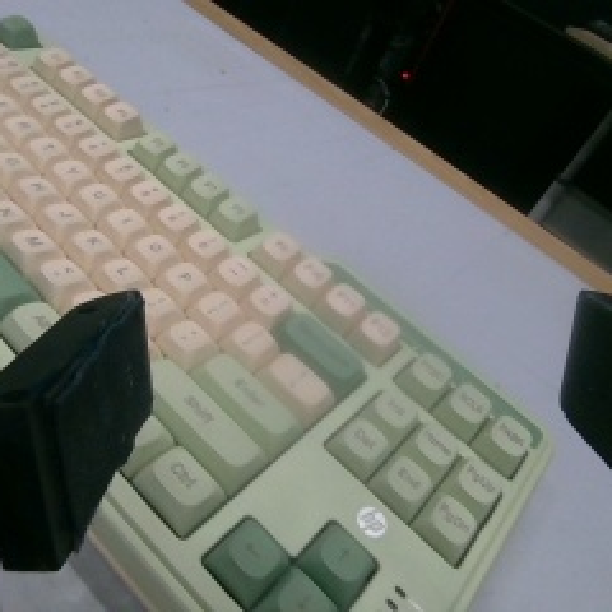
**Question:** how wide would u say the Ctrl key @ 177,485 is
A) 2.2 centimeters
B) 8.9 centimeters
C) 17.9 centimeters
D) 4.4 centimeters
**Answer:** A

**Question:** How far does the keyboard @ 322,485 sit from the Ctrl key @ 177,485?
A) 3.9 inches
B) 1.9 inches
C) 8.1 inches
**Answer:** B

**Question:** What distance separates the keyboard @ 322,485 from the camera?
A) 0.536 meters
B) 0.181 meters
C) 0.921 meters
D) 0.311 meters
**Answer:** B

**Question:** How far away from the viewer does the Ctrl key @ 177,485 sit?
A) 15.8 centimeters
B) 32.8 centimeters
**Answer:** A

